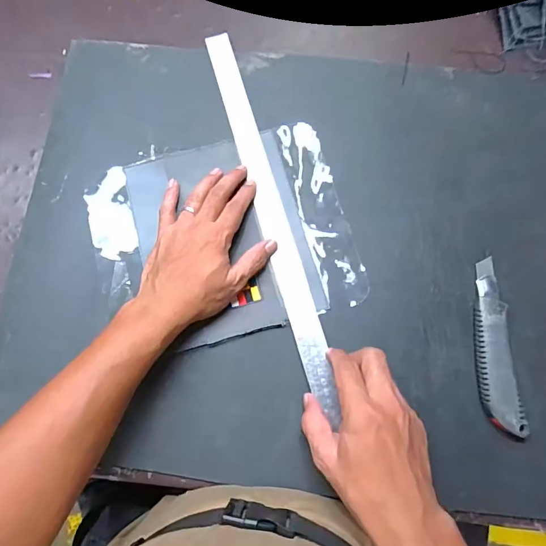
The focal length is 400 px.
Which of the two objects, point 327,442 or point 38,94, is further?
point 38,94

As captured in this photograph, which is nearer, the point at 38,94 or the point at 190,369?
the point at 190,369

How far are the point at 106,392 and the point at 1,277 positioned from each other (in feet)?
0.706

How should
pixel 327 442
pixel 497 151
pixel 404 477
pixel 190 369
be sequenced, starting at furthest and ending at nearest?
pixel 497 151
pixel 190 369
pixel 327 442
pixel 404 477

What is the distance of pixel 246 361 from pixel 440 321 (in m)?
0.199

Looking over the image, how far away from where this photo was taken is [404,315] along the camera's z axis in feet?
1.343

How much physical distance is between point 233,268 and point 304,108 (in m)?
0.218

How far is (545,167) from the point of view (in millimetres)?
446

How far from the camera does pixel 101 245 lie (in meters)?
0.439

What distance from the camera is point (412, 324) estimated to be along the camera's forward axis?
407 millimetres

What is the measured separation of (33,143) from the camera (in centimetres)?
47.1

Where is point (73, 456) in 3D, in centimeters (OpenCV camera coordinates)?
(-15.3, 14.0, 30.9)

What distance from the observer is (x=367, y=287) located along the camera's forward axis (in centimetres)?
41.9

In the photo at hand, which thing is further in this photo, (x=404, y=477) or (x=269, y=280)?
(x=269, y=280)

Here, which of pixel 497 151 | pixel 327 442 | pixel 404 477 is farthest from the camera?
pixel 497 151

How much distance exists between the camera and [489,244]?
43.1 centimetres

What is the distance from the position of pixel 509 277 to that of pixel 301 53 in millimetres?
353

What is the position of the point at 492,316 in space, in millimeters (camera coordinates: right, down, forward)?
(215, 42, 397)

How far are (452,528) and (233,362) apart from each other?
0.734 feet

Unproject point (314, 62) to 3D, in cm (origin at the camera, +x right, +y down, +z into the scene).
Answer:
(5.0, -25.5, 49.0)

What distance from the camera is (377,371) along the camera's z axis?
0.342m

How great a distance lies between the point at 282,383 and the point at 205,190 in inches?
8.36

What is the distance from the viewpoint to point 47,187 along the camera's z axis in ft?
1.504
